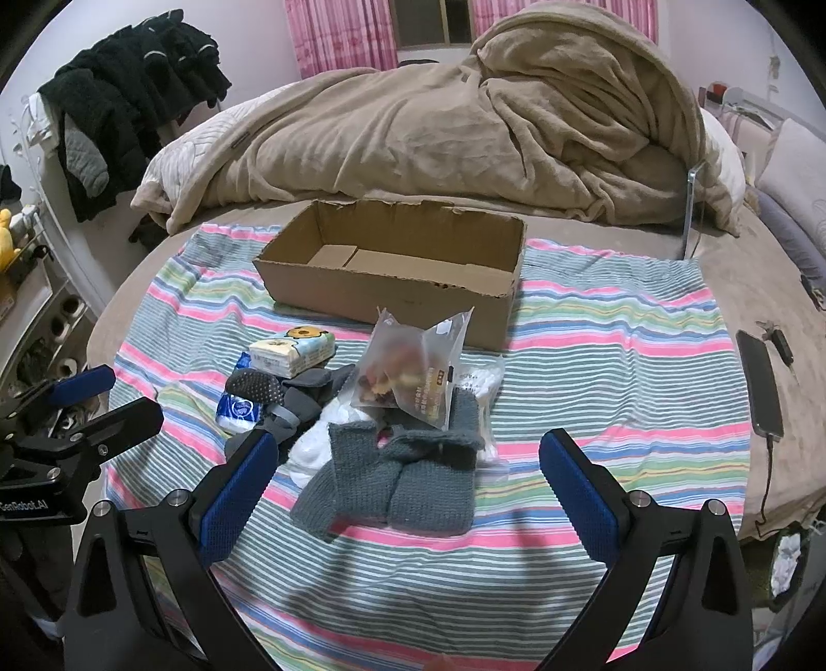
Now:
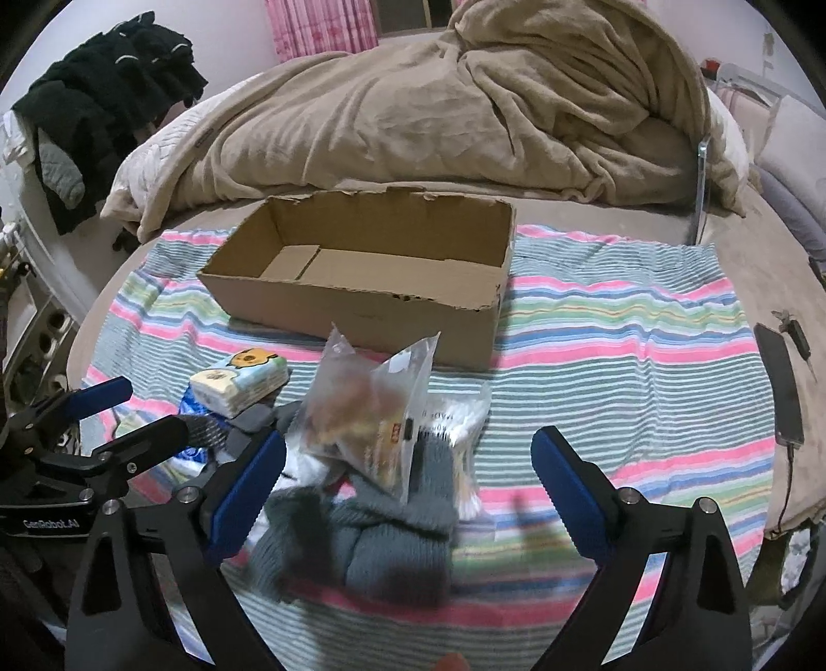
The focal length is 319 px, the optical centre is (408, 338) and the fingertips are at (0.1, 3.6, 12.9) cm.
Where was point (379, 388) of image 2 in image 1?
[427, 345]
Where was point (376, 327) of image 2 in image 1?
[416, 311]
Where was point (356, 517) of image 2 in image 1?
[403, 450]
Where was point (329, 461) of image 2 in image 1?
[376, 412]
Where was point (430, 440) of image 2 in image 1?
[460, 392]
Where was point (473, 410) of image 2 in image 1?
[492, 373]
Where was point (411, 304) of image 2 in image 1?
[447, 292]
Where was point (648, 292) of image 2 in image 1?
[635, 297]
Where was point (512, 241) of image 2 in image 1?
[523, 251]
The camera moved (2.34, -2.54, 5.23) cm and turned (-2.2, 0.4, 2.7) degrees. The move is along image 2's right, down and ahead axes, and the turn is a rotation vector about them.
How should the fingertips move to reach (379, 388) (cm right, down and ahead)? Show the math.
Same point in image 1: (427, 345)
Lens distortion: small
Without the rotation = (427, 345) rotated by (2.2, -0.4, -2.7) degrees = (425, 332)
Parallax in y = 332 - 388 = -56 px
Pixels from centre = 332 - 338 = -6 px
Depth = (focal length * move down - pixels from centre * move ahead) / parallax = (319 * (-2.54) - (-6) * 5.23) / (-56) = (-810.26 - (-31.38)) / (-56) = -778.88 / (-56) = 13.9 cm
Right of the camera = (x - centre x) * depth / focal length = (379 - 408) * 13.9 / 319 = -1.3 cm
Down from the camera = (y - centre y) * depth / focal length = (388 - 338) * 13.9 / 319 = 2.2 cm
From the fingertips = (right, down, depth) - fingertips = (-1.3, 2.2, 13.9) - (0.1, 3.6, 12.9) = (-1.4, -1.4, 1.0) cm
Is that point where the fingertips would close? maybe
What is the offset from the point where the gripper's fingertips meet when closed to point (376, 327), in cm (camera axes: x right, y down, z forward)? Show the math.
Same point in image 1: (416, 311)
Lens distortion: small
Without the rotation = (416, 311) rotated by (2.2, -0.4, -2.7) degrees = (412, 298)
Parallax in x = 412 - 376 = 36 px
Pixels from centre = 412 - 408 = 4 px
Depth = (focal length * move right - pixels from centre * move ahead) / parallax = (319 * 2.34 - 4 * 5.23) / 36 = (746.46 - 20.92) / 36 = 725.54 / 36 = 20.2 cm
Right of the camera = (x - centre x) * depth / focal length = (376 - 408) * 20.2 / 319 = -2.0 cm
Down from the camera = (y - centre y) * depth / focal length = (327 - 338) * 20.2 / 319 = -0.7 cm
From the fingertips = (right, down, depth) - fingertips = (-2.0, -0.7, 20.2) - (0.1, 3.6, 12.9) = (-2.1, -4.3, 7.3) cm
Is that point where the fingertips would close? no
